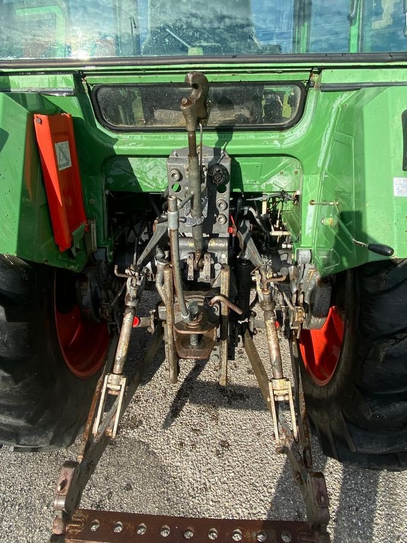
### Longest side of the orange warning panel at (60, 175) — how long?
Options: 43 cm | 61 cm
43 cm

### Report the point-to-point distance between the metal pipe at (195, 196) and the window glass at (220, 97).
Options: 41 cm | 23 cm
41 cm

